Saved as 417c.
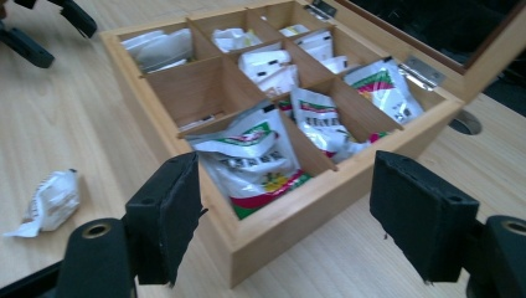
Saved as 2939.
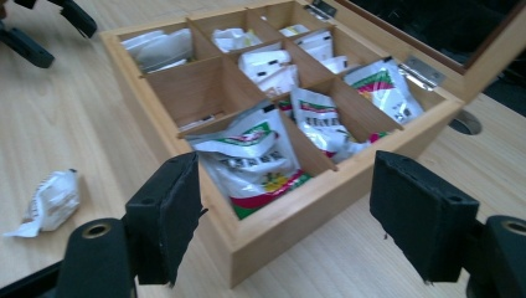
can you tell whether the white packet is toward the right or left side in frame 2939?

Left.

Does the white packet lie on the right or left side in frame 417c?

Left.

